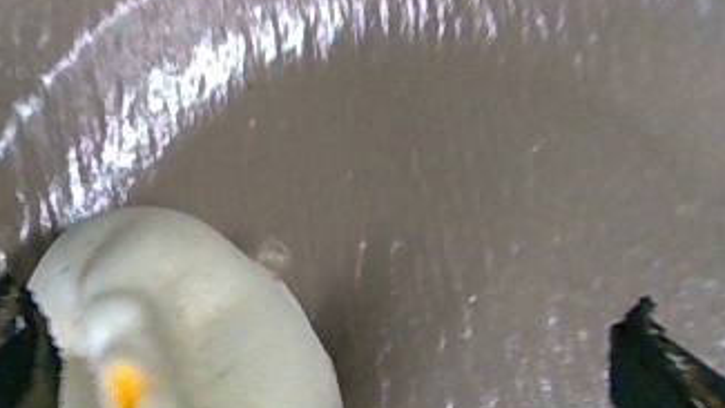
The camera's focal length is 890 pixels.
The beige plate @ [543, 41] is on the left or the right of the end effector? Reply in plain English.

To center on the beige plate @ [543, 41], the arm must translate right.

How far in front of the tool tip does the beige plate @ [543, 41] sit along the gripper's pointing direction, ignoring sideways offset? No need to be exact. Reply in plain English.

Measured along the approach axis, the fingertips are short of the beige plate @ [543, 41] by 3 in.

